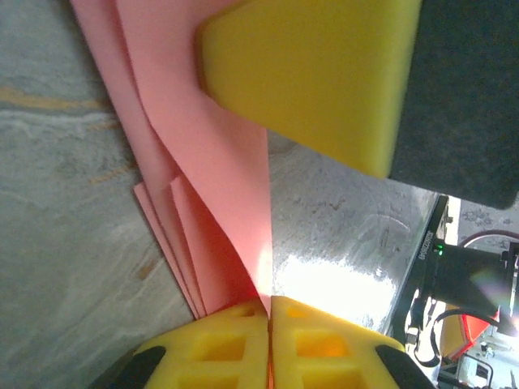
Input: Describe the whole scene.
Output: A yellow gripper is closed at the edge of some pink, flat, flexible material lying over a mottled grey surface. A yellow and dark grey object is close to the camera at the upper right, and a shiny surface reflects a bright light. Cables and some equipment are visible at the lower right.
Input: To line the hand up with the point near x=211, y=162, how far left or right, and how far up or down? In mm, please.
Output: 13 to the left and 46 up
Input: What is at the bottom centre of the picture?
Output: It is a pair of yellow gripper fingers with openings in them.
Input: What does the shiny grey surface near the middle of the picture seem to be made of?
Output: Bare metal, by the look of it.
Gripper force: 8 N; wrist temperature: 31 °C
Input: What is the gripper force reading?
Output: 8 N
